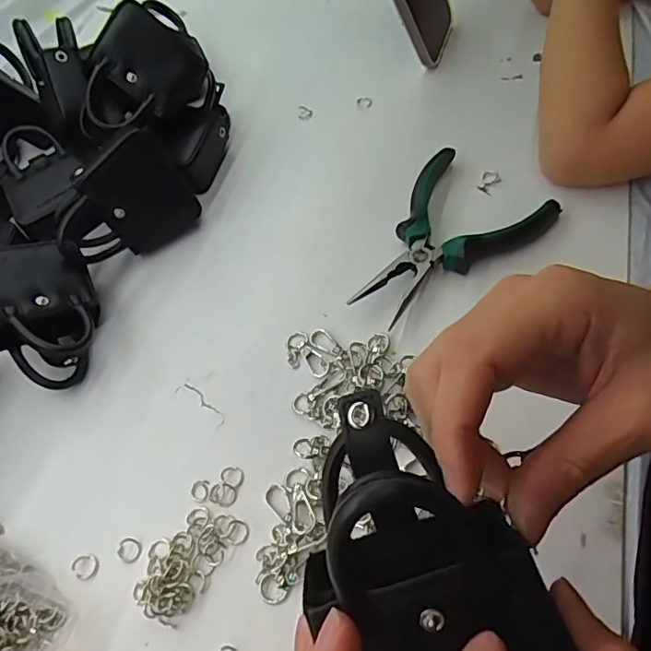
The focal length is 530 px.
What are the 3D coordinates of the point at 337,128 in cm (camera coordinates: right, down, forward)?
(1.0, -17.4, 47.1)

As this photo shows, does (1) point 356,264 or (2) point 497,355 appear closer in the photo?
(2) point 497,355

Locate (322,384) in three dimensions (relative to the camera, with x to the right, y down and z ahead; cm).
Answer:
(-0.2, 3.7, 33.6)

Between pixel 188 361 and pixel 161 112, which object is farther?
pixel 161 112

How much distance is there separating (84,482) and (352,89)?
381mm

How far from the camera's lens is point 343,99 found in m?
0.47

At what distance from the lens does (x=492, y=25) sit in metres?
0.49

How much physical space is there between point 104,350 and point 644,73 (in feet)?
1.58

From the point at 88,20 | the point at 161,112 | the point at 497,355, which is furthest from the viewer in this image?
the point at 88,20

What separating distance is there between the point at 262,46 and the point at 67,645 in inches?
19.91

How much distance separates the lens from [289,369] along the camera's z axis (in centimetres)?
34.6

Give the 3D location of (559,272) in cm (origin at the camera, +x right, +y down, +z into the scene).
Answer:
(7.6, -1.7, 17.3)

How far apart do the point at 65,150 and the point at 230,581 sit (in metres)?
0.35

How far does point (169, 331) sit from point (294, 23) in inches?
14.29

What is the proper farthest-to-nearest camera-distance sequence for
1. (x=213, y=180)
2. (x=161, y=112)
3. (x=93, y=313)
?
(x=213, y=180) → (x=161, y=112) → (x=93, y=313)

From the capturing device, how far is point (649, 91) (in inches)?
13.37

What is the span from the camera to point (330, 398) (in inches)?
12.81

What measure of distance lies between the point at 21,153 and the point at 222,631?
1.473ft

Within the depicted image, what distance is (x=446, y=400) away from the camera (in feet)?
0.52

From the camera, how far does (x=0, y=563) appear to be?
29.3 centimetres

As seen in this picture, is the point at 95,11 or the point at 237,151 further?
the point at 95,11

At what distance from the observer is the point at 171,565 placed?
28.6 cm

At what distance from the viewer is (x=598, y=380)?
0.17m
